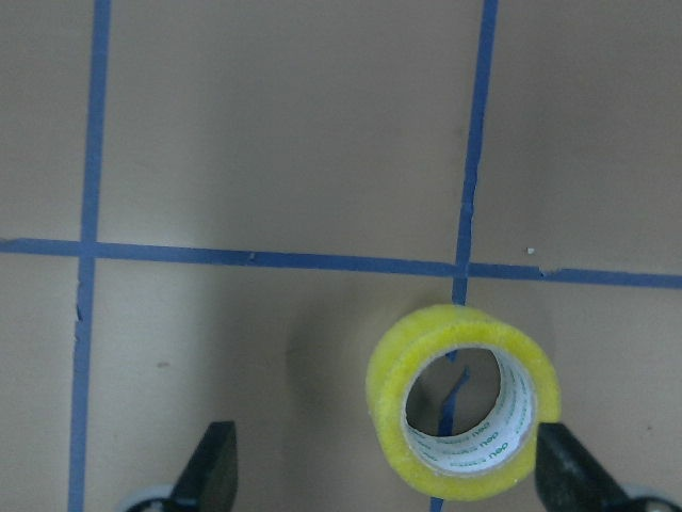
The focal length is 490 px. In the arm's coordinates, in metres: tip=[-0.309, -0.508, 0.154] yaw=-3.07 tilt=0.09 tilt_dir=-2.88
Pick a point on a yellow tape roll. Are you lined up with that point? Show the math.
Yellow tape roll: pixel (474, 464)
Spot straight below the gripper: (340, 326)
Error right in the picture ≈ 0.075 m
Error up in the picture ≈ -0.077 m
Picture right, in the arm's axes = (cos(yaw), sin(yaw)) = (cos(-3.07), sin(-3.07)) = (-0.997, -0.072)
Picture up, in the arm's axes = (-sin(yaw), cos(yaw)) = (0.072, -0.997)
Move = error right * picture right + error up * picture up = 0.075 * (-0.997, -0.072) + (-0.077) * (0.072, -0.997) = (-0.080, 0.071) m
Target = tip + move = (-0.309, -0.508) + (-0.080, 0.071) = (-0.389, -0.437) m
Length of the move = sqrt((-0.080)^2 + 0.071^2) = 0.107 m
Lined up (within 0.02 m)? 0.107 >= 0.02, so no
